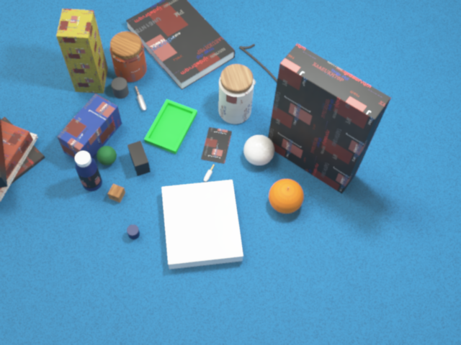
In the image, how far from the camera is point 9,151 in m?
1.319

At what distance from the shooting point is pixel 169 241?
4.147ft

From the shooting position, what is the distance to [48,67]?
148.7 cm

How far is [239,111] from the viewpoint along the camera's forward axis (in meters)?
1.379

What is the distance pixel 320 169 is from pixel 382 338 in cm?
36.4

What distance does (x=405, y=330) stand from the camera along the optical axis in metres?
1.227

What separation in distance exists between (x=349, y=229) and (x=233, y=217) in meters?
0.250

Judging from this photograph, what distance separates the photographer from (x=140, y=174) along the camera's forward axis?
4.460 ft

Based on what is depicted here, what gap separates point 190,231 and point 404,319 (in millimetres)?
461

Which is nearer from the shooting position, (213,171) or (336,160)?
(336,160)

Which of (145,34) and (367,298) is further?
(145,34)

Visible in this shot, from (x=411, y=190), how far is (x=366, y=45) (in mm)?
398

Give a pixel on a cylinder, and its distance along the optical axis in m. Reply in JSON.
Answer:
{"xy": [133, 231], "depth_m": 1.279}

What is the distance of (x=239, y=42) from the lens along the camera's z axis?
153.6 centimetres

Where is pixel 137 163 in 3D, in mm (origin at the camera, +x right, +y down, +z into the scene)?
(-198, -19, 1324)

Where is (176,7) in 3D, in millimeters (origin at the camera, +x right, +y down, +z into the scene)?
(-134, -409, 1544)

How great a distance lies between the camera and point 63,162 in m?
1.374

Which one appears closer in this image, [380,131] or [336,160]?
[336,160]
